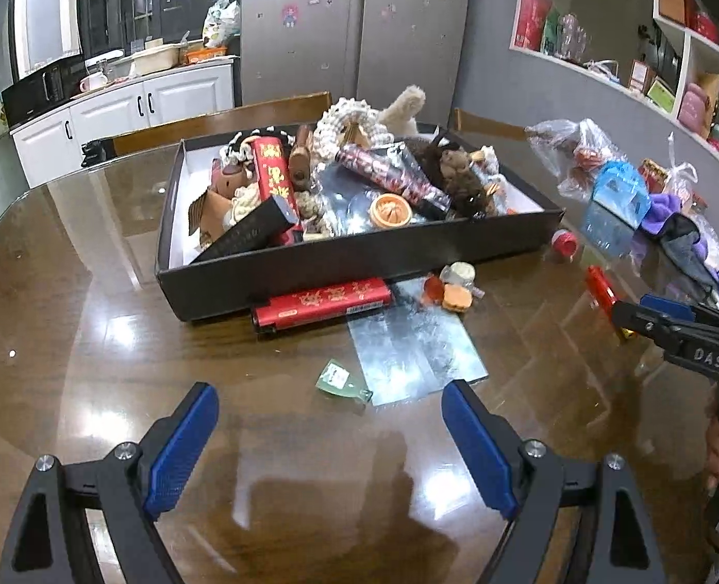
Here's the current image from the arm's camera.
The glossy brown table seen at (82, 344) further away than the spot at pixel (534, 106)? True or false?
false
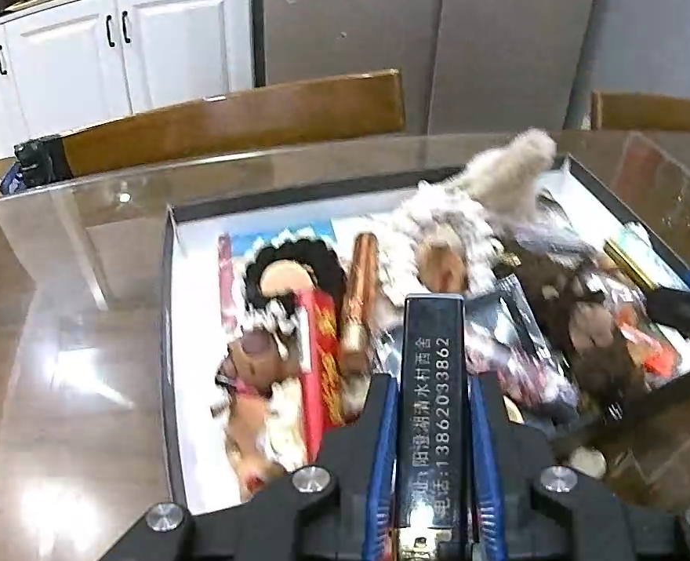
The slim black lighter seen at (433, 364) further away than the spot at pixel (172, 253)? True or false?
false
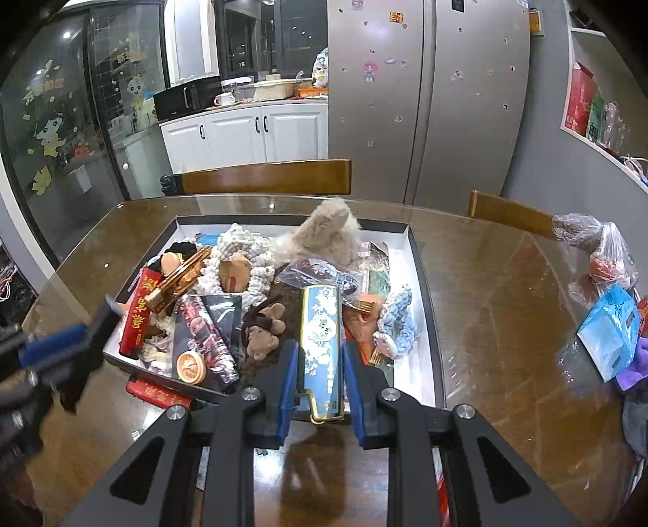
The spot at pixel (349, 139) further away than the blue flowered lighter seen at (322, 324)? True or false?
true
